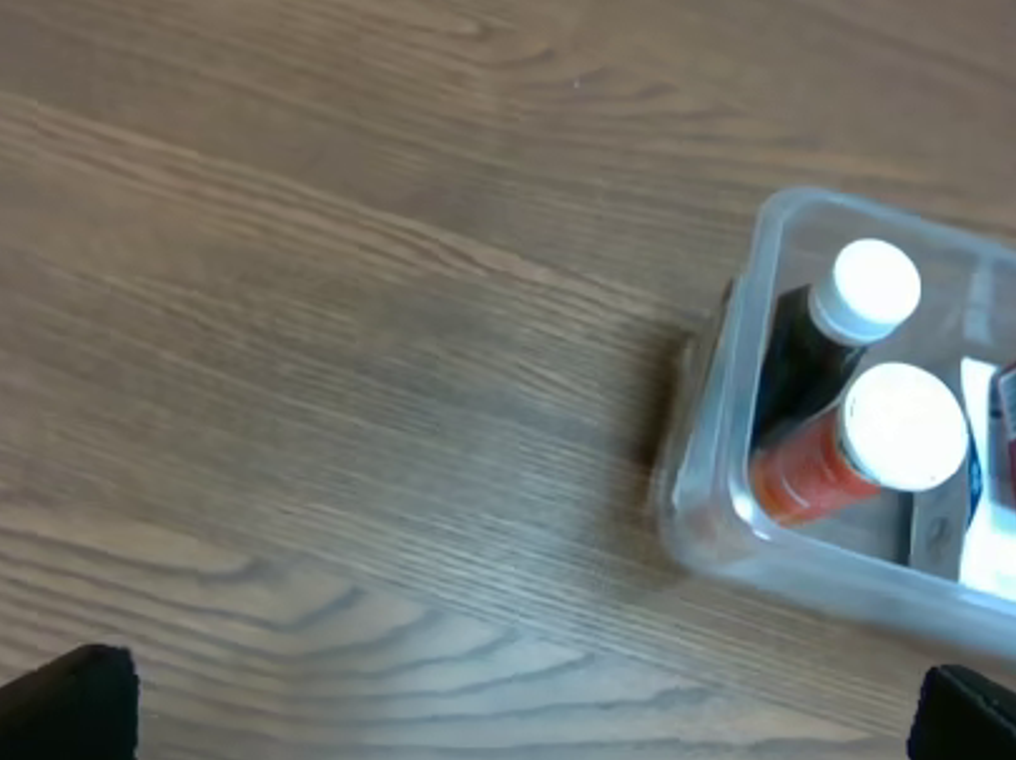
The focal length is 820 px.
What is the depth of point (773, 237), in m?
0.275
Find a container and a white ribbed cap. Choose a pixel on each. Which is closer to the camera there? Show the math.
Container: pixel (1007, 302), depth: about 30.8 cm
White ribbed cap: pixel (866, 292), depth: about 25.4 cm
Compare the depths: 25.4 < 30.8
Answer: white ribbed cap
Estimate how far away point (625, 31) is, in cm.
42.5
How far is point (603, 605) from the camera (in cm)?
32.4
